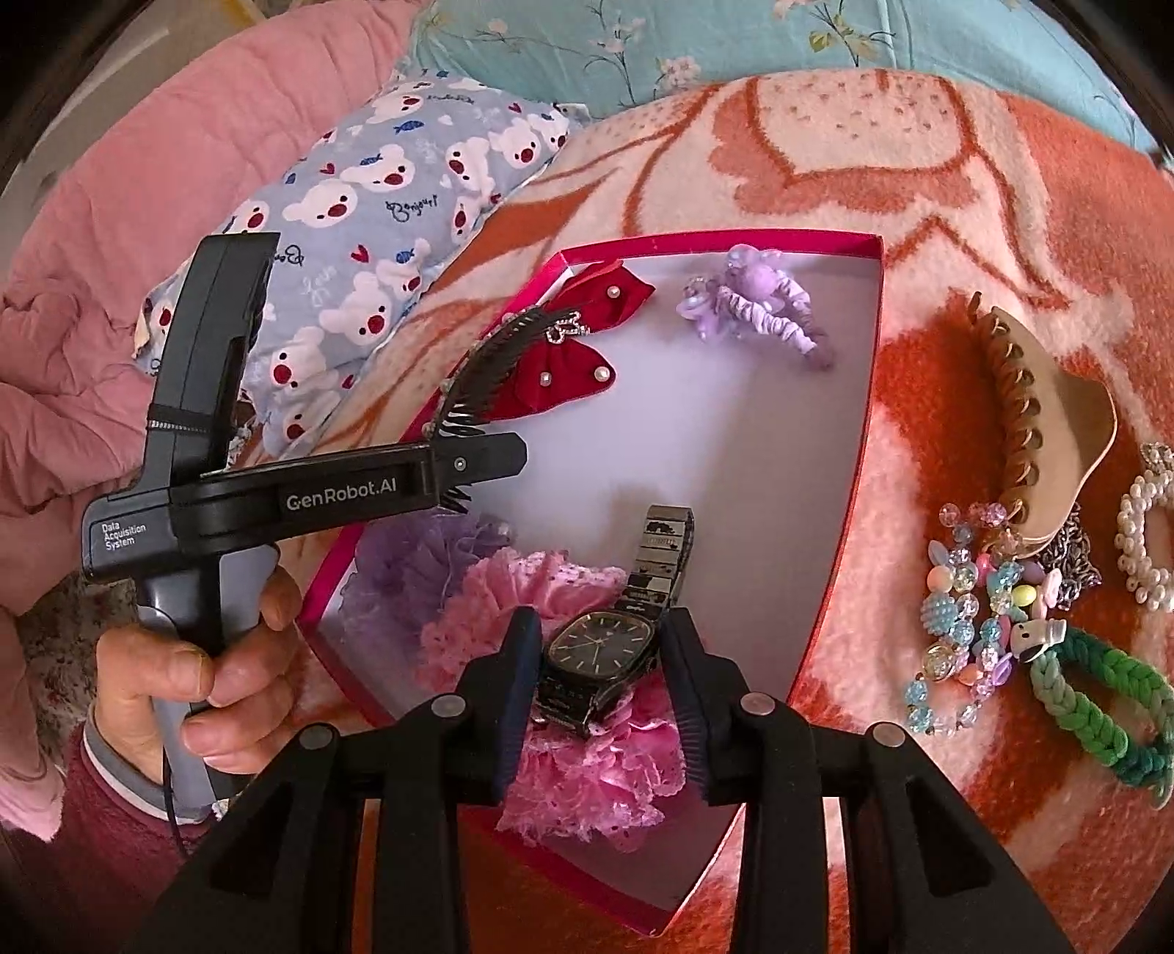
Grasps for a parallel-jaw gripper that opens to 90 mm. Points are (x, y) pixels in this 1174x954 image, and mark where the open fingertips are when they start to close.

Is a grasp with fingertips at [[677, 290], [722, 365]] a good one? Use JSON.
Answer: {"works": true}

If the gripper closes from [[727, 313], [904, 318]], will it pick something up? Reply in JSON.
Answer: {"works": false, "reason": "finger_hits_object"}

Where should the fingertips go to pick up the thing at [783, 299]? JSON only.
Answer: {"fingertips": [[665, 325], [832, 315]]}

